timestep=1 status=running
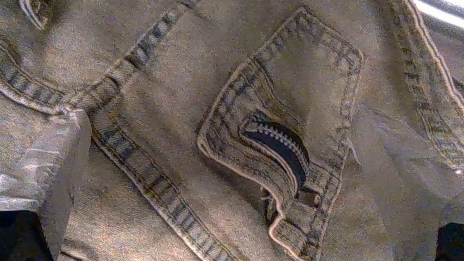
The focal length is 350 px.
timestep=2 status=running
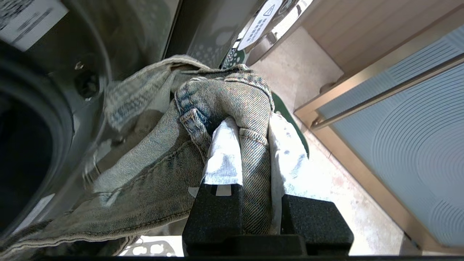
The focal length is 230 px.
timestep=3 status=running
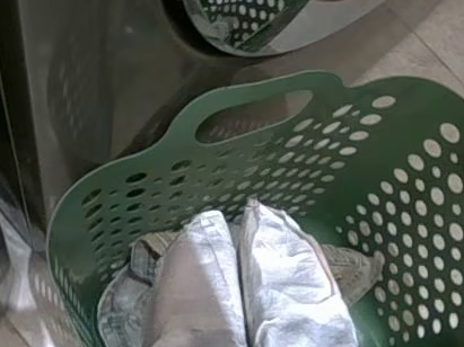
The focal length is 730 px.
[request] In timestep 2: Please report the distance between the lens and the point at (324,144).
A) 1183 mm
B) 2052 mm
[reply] A)
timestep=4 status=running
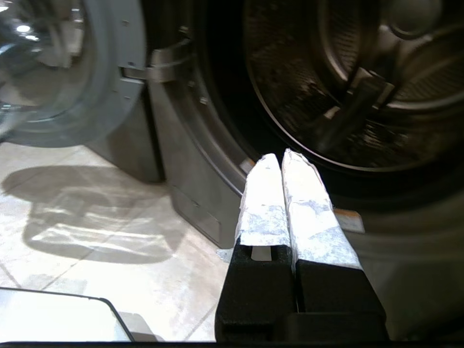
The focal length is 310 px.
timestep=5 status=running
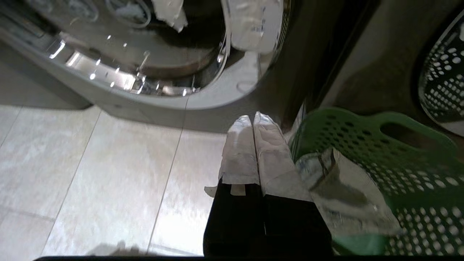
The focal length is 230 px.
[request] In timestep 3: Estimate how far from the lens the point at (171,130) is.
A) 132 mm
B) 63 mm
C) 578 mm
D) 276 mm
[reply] C)
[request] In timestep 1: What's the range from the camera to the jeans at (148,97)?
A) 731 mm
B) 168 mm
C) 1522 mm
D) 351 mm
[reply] B)
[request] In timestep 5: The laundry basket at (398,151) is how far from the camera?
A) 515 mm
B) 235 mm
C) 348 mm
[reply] A)
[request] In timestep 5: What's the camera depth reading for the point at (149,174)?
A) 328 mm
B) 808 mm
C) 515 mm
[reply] B)
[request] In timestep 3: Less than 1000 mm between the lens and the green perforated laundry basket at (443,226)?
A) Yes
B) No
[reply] A)
